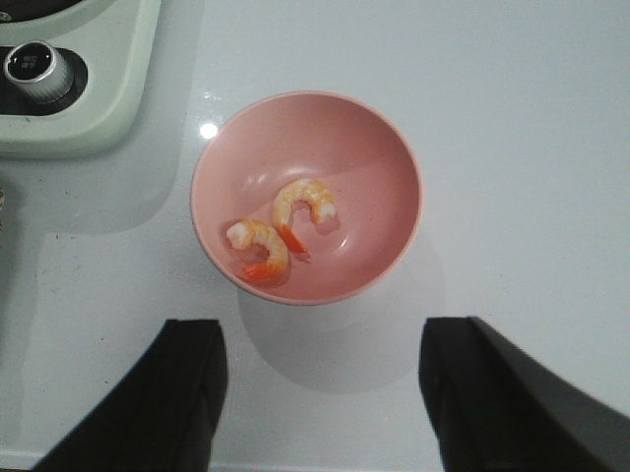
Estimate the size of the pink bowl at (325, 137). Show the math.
Physical size ≈ 13.6 cm
Edge pixels: (228, 276), (385, 119)
Size in the image = √((385 − 228)² + (276 − 119)²) = 222 px
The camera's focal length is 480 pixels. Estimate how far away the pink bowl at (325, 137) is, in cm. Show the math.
Distance from the camera = focal length × physical size / size in the image = 480 × 13.6 / 222 = 29.4 cm
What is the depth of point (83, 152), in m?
0.322
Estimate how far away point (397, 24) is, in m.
0.400
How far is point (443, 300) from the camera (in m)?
0.322
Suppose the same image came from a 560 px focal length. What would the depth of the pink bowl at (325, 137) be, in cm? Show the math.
Distance from the camera = focal length × physical size / size in the image = 560 × 13.6 / 222 = 34.3 cm
